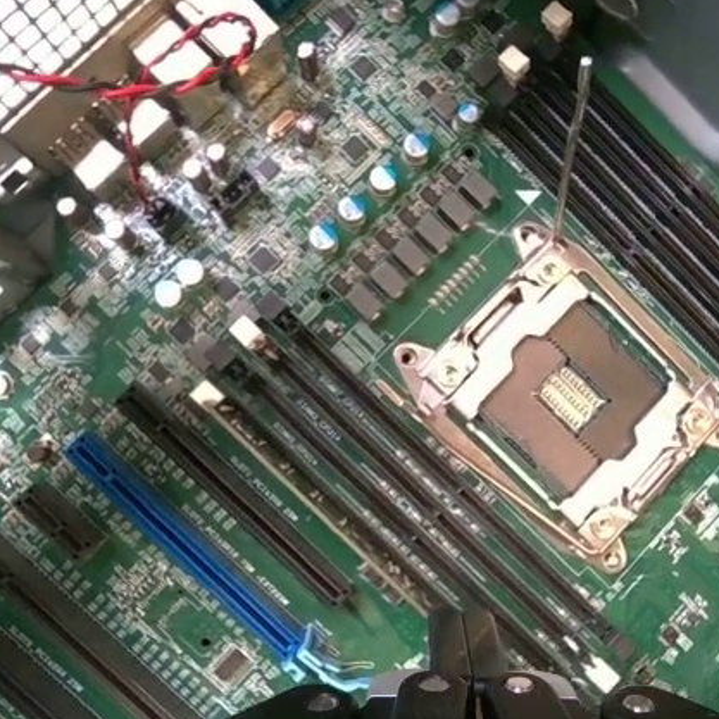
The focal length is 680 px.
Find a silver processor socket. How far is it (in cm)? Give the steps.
Pixel: (566, 399)
Endpoints: (476, 312), (665, 487)
Apparent span = sqrt((665 - 476)^2 + (487 - 312)^2) = 258 px
Actual span ≈ 8.4 cm
Distance = focal length * actual span / apparent span = 680 * 8.4 / 258 = 22.1 cm
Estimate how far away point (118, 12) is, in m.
0.175
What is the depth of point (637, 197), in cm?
22.9
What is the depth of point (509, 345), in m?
0.218
